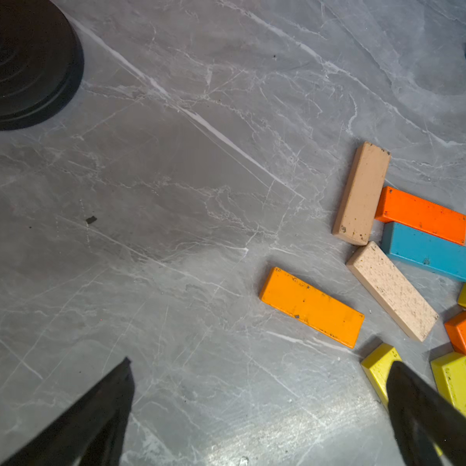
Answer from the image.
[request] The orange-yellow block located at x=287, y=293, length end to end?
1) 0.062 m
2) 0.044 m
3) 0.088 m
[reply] 3
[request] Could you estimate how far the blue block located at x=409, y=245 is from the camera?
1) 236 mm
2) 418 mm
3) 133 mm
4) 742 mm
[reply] 1
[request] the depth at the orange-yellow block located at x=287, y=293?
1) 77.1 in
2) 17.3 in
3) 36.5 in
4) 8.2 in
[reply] 4
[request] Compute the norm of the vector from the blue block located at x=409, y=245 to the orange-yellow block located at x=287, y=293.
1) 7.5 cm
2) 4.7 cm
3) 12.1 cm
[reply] 3
